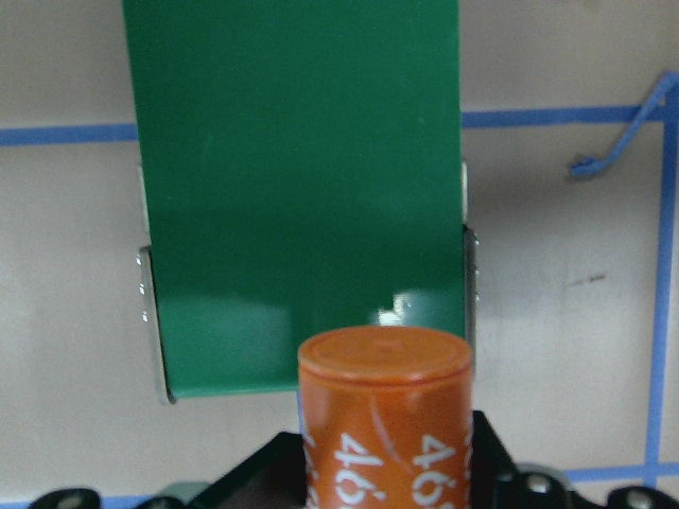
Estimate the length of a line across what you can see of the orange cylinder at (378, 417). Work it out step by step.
Physical span ≈ 4.6 cm
Endpoints: (302, 417), (471, 417)
Apparent span = 471 − 302 = 169 px
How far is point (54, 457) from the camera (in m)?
0.32
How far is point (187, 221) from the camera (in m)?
0.22
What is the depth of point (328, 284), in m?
0.23
